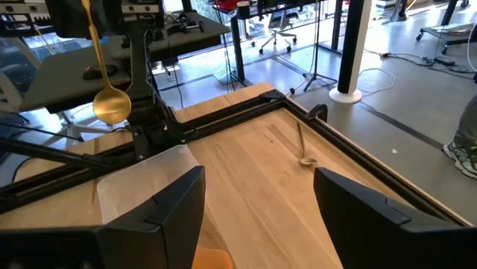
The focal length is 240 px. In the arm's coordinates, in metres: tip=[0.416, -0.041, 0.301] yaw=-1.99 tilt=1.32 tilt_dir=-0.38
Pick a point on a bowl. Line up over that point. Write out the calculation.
Bowl: pixel (112, 104)
Where the gripper would land: below the picture
Error right in the picture ~ -0.165 m
Error up in the picture ~ 0.162 m
Picture right, in the arm's axes = (cos(yaw), sin(yaw)) = (cos(-1.99), sin(-1.99)) = (-0.407, -0.913)
Picture up, in the arm's axes = (-sin(yaw), cos(yaw)) = (0.913, -0.407)
Move = error right * picture right + error up * picture up = -0.165 * (-0.407, -0.913) + 0.162 * (0.913, -0.407) = (0.215, 0.085) m
Goal = tip + move = (0.416, -0.041) + (0.215, 0.085) = (0.631, 0.044) m
Length of the move = sqrt(0.215**2 + 0.085**2) = 0.231 m
Already lined up (within 0.02 m)? 0.231 >= 0.02, so no
